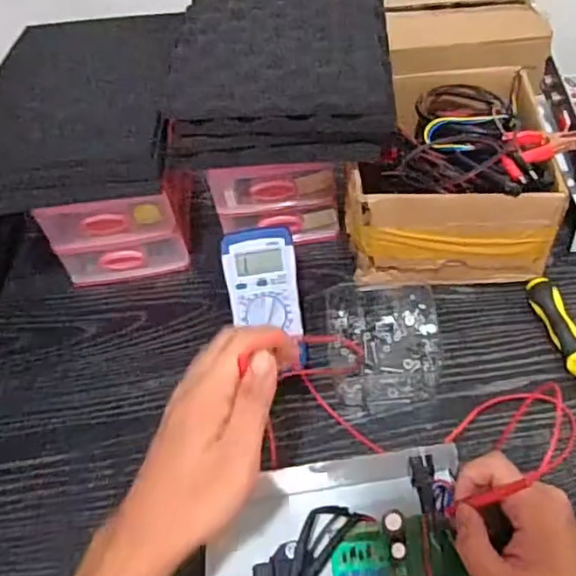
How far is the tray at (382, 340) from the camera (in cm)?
58.8
